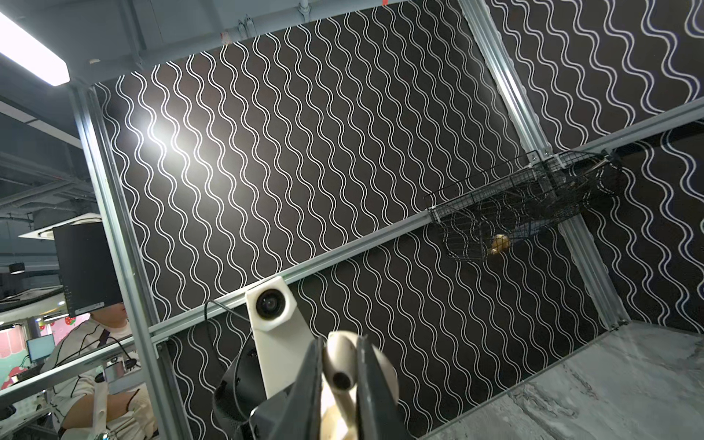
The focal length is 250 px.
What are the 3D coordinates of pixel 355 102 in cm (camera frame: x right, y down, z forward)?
(4.2, -26.9, 63.2)

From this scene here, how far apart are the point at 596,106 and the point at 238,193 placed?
819 mm

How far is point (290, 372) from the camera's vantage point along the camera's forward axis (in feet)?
0.62

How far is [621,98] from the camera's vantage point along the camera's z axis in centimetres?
50.1

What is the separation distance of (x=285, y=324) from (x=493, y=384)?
64.2 cm

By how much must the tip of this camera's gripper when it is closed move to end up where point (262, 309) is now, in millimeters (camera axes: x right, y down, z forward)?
(-57, 17, 92)

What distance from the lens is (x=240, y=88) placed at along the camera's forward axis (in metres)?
0.60

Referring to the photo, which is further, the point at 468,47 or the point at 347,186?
the point at 468,47

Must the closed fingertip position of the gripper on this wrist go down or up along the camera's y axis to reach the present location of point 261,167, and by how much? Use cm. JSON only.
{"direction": "up", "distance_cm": 15.3}

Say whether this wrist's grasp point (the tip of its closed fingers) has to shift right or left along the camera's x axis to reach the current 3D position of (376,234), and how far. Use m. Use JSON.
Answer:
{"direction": "right", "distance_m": 0.087}

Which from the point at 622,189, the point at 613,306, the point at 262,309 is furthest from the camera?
the point at 613,306

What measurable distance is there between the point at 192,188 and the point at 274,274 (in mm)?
262

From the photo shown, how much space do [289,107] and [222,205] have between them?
27.6cm

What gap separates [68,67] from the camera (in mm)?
478

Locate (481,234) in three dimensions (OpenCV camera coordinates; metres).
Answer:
(0.362, 0.049, 0.626)

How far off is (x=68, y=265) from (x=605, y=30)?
4.150 feet

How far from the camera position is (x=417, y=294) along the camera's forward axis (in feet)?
1.94

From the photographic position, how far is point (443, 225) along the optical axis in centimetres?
62.1

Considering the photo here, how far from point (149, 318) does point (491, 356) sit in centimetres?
77.3

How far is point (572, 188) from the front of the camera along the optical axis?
52.4cm

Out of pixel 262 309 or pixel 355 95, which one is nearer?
pixel 262 309

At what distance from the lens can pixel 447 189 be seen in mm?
636

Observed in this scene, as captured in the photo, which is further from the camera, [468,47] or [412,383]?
[468,47]

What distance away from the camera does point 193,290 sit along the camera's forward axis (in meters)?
0.53

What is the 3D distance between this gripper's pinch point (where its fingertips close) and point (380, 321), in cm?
52.3

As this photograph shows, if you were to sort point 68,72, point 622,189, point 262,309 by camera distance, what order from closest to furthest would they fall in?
point 262,309
point 68,72
point 622,189

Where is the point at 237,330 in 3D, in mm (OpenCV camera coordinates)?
(-220, 237, 532)
